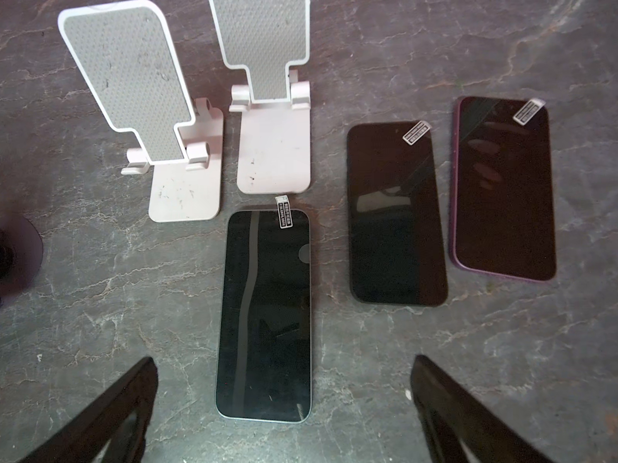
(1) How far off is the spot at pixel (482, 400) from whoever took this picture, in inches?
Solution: 7.8in
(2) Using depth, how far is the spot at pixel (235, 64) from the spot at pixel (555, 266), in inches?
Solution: 10.9in
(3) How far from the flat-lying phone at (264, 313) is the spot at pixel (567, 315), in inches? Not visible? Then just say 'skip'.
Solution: 8.7in
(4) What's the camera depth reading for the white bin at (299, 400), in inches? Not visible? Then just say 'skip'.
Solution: skip
